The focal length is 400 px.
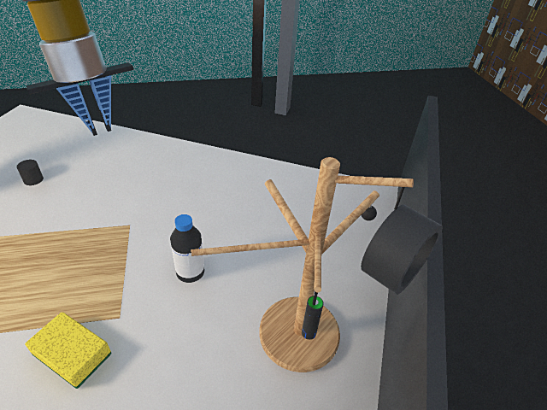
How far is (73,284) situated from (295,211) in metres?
0.487

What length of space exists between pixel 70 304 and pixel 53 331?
0.274 feet

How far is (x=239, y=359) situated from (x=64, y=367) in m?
0.267

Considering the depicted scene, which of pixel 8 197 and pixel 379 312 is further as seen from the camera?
pixel 8 197

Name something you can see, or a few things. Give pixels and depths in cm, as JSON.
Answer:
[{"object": "bottle", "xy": [182, 249], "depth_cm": 71.7}, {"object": "cylinder", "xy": [30, 172], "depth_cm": 94.4}]

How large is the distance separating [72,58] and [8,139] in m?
0.805

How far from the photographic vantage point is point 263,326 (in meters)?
0.704

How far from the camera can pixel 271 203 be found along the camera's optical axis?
37.93 inches

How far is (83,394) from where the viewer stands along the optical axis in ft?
2.031

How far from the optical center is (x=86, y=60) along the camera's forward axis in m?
0.469

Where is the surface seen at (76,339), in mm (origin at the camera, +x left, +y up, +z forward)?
(314, -215, 646)

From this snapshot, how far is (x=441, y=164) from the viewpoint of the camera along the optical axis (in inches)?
104.40

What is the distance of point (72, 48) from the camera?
45.5cm

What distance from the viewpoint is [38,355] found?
632mm

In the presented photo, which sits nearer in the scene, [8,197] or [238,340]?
[238,340]

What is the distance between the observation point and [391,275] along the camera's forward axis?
1.453 feet

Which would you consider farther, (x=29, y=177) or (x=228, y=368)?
(x=29, y=177)

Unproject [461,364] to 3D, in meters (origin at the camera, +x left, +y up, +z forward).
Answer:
(-0.762, -0.644, 1.623)
